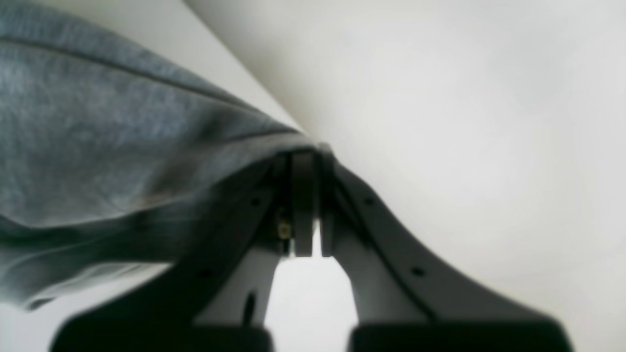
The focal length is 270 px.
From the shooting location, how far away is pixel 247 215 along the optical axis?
0.08 metres

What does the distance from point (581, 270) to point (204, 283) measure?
0.36 m

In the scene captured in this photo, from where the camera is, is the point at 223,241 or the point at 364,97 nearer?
the point at 223,241

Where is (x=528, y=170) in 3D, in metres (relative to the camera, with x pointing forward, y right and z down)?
(0.244, 0.197, -0.005)

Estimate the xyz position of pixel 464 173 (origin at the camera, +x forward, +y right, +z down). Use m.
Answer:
(0.251, 0.141, -0.003)

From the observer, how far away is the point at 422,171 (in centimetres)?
25.3

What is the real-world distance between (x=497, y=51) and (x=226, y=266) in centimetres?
27.2

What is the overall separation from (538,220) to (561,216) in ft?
0.07

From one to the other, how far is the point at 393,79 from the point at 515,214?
6.79 inches

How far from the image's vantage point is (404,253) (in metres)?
0.06

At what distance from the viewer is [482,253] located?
264mm

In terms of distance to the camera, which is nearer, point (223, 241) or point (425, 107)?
point (223, 241)

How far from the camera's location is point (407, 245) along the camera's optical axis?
0.07 meters

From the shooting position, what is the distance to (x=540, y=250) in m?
0.26

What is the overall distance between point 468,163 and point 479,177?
18mm

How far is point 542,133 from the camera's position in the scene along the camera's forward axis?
0.24 meters

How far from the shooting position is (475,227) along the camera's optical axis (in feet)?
0.85

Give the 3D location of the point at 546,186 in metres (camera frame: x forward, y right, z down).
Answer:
(0.245, 0.214, 0.009)

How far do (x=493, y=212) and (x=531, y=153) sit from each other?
6.3 centimetres

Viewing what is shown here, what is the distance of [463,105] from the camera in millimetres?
239

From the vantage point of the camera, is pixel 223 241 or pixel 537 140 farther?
pixel 537 140
